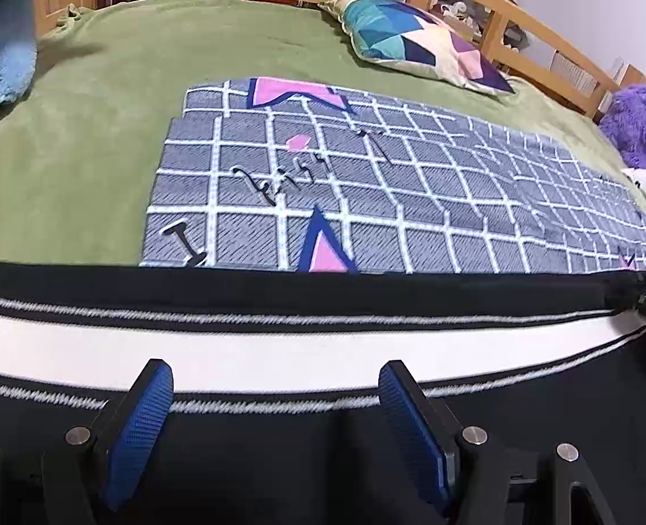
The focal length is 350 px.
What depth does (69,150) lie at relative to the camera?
23.1 cm

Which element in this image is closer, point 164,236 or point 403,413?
point 403,413

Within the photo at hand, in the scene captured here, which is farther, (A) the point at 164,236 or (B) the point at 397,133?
(B) the point at 397,133

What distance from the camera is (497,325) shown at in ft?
0.663

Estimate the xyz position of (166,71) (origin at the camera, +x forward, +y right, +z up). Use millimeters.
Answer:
(362, -187, 243)

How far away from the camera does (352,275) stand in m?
0.179

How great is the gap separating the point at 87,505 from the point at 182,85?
1.324 ft

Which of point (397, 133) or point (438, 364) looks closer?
point (438, 364)

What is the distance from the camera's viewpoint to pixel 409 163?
0.977 feet

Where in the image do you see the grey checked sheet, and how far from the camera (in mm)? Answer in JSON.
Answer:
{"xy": [396, 175], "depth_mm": 283}

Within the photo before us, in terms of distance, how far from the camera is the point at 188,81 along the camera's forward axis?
348mm

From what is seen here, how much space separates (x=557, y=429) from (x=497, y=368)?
0.206 ft

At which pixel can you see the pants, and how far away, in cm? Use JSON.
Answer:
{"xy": [282, 477], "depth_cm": 11.5}

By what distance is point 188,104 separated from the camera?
30.1cm

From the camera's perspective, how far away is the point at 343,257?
0.702ft

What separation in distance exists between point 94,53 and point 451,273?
22.16 inches

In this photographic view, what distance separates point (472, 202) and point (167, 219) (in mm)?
244

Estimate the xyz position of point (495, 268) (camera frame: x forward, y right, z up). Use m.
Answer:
(0.250, 0.135, -0.003)

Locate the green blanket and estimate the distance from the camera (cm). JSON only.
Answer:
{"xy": [54, 135], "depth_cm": 23.9}

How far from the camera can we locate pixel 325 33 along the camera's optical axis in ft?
1.952
